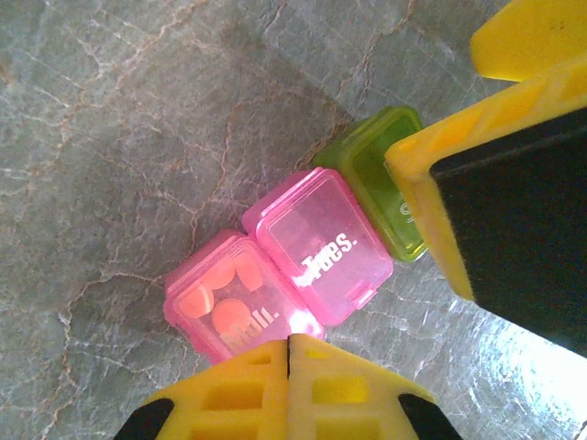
Input: Straight-line distance, the green box located at (x=376, y=174) to the spot at (x=134, y=325)? A rough figure will do. Spell it out.
Output: Eight centimetres
Input: Checking: how far is the containers located at (x=320, y=246) from my camera right now? A rough figure will do. Spell it out.
Output: Ten centimetres
Input: Judging from the image, how far is the containers located at (x=320, y=246) from the spot at (x=130, y=161)? A rough figure will do. Spell it out.
Output: Six centimetres
Input: So how far away from us is the spot at (x=276, y=152) in this picture? A rough figure will do. Spell it out.
Output: Eleven centimetres
